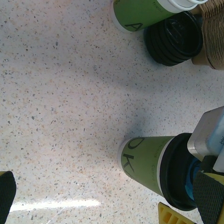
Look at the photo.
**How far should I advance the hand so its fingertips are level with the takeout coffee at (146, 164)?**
Around 109 millimeters.

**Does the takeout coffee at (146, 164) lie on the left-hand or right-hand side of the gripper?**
Right.

